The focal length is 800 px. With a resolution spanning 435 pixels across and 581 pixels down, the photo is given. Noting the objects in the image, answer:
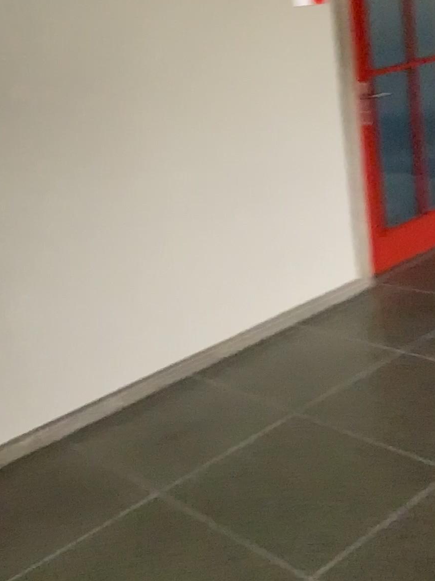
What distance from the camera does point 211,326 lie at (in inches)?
147

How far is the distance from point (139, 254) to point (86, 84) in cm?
74

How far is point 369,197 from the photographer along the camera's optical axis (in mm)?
4291

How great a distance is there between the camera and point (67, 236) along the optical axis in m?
3.16

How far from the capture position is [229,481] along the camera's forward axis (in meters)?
2.72

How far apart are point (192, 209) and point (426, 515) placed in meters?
1.71

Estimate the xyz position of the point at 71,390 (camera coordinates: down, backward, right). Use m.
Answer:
(0.41, -3.28, -0.59)

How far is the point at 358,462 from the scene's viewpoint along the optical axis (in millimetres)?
2720

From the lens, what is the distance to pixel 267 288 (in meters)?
3.96

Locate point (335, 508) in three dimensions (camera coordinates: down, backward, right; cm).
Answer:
(66, -249, 36)

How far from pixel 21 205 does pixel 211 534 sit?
1384 millimetres

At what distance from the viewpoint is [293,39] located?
3850 millimetres

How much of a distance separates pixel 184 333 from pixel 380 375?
2.93ft

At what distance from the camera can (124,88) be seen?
10.6ft

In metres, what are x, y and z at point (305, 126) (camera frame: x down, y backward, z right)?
(-0.82, -4.00, 0.44)

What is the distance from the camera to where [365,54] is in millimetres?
4195

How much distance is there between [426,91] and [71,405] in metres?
2.82
